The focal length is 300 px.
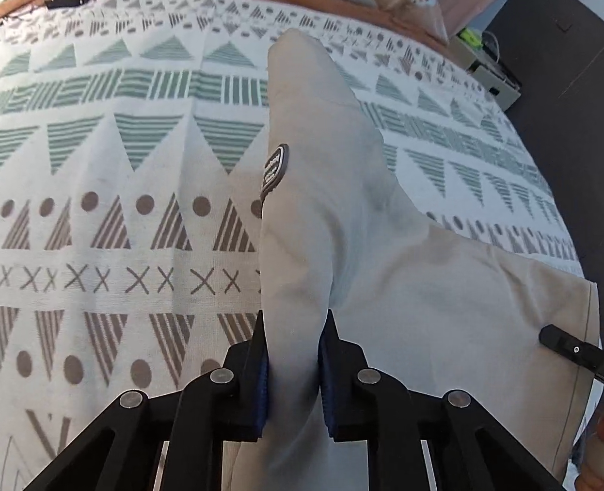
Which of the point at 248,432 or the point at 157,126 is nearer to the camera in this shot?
the point at 248,432

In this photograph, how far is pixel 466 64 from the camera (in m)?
1.048

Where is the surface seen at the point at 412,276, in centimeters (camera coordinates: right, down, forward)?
(8.4, 2.3, 21.4)

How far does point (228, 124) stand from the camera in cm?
26.3

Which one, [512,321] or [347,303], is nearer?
[347,303]

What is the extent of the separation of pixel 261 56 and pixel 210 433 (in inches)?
16.56

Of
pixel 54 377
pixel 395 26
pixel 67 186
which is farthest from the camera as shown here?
pixel 395 26

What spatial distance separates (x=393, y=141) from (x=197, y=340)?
12.24 inches

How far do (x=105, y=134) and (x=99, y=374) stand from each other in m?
0.201

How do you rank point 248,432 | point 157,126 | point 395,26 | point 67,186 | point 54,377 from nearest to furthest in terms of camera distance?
point 248,432 < point 54,377 < point 67,186 < point 157,126 < point 395,26

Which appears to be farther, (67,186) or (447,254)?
(447,254)

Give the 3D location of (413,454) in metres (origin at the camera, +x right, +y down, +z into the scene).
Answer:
(0.023, 0.043, 0.047)

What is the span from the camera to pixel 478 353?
0.207 meters

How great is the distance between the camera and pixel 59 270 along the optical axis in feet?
0.498

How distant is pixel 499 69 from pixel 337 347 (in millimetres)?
1688

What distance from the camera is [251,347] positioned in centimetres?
8.8

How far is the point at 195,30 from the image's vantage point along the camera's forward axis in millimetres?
332

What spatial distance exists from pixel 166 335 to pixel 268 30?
0.468 m

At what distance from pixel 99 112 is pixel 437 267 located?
34.0cm

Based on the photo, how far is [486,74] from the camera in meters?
1.027

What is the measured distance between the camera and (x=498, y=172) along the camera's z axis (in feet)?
1.378

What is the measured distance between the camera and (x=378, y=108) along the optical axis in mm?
371

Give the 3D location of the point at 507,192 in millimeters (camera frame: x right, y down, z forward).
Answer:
(339, -85, 401)
